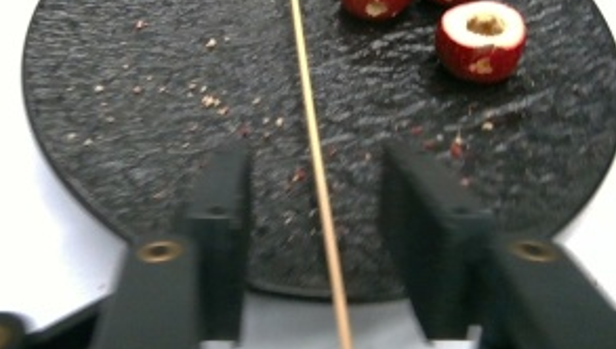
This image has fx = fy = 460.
- nearer the camera, the surface at (207, 314) or the plate at (139, 89): the surface at (207, 314)
- the surface at (514, 238) depth estimate: 3 inches
- measured depth of the surface at (293, 45): 7 inches
- farther object (the surface at (392, 70) | the surface at (11, 196)): the surface at (392, 70)
- the skewer at (308, 83) distance from lens: 6 inches
